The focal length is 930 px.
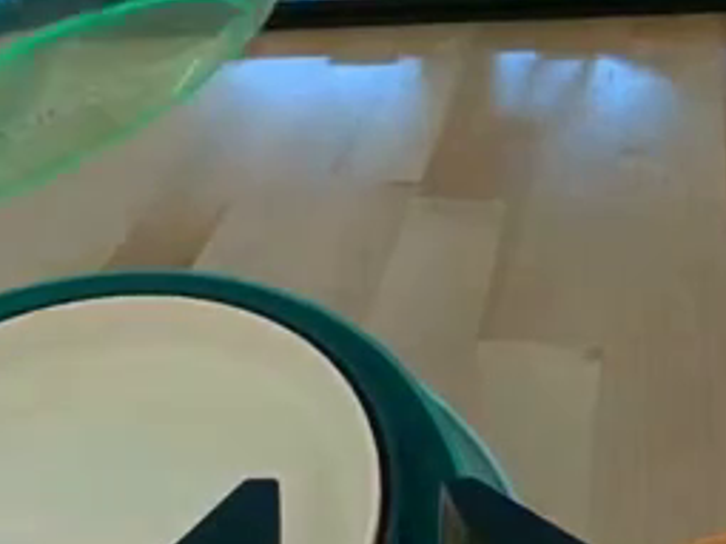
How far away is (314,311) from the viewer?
31.4cm

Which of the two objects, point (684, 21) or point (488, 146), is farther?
point (684, 21)

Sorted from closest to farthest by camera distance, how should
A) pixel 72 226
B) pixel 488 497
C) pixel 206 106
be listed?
pixel 488 497, pixel 72 226, pixel 206 106

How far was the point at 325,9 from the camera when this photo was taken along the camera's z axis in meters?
0.62

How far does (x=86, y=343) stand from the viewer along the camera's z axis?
31.4 cm

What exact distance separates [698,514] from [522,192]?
0.626ft

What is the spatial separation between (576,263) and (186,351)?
0.575 feet

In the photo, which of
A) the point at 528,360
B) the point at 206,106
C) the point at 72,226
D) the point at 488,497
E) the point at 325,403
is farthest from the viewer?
the point at 206,106

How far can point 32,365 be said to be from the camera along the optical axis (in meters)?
0.31

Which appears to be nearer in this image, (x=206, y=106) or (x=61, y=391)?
(x=61, y=391)

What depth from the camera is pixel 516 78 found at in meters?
0.53

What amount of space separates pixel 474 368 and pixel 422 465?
0.312 ft

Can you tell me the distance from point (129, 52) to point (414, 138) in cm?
30.2

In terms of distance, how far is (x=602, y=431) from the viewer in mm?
320

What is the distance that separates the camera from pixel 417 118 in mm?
512

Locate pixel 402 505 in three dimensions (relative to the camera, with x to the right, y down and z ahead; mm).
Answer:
(10, 63, 247)

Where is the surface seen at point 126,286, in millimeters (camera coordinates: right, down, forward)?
(-86, 5, 328)

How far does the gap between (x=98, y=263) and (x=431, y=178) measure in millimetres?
167

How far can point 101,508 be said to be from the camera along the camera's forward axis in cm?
26.5

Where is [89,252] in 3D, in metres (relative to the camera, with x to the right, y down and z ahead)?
(-0.135, -0.010, 0.446)

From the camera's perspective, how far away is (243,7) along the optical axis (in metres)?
0.22

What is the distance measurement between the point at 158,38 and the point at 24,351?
5.93 inches

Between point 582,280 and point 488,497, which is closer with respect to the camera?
point 488,497
